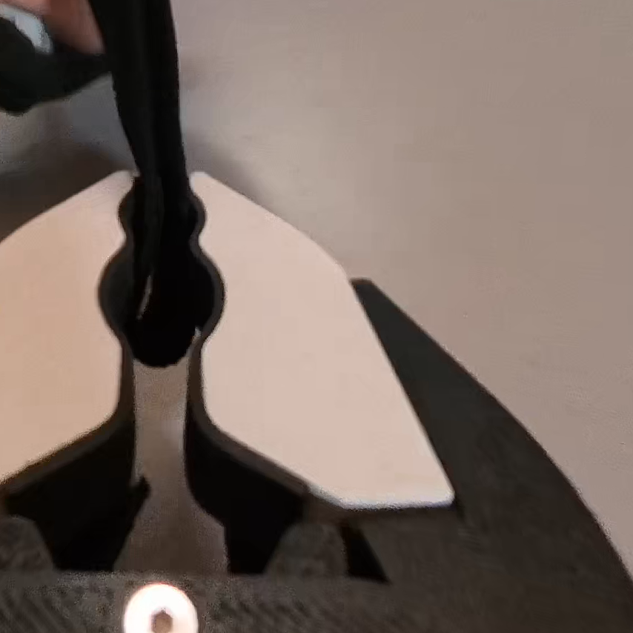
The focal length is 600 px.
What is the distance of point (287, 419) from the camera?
78 mm

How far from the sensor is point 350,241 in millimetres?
227

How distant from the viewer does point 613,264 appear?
0.231 metres

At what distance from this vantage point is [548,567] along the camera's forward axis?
2.84 inches

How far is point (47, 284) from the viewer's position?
86mm

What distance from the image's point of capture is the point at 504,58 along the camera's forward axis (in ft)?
0.936

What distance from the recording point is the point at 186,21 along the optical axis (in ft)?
0.958

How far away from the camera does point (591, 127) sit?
26.5 cm

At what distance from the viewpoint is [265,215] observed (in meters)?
0.111
